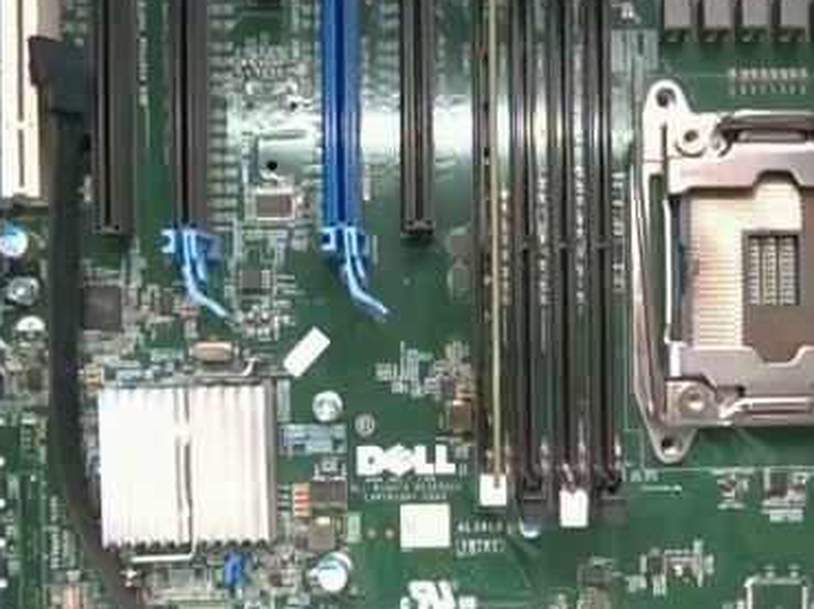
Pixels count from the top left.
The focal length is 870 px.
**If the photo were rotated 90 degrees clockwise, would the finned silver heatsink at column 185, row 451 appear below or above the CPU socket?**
Above

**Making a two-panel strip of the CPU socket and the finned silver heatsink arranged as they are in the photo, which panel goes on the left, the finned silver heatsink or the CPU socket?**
The finned silver heatsink

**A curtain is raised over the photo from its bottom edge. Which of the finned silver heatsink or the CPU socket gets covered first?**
The finned silver heatsink

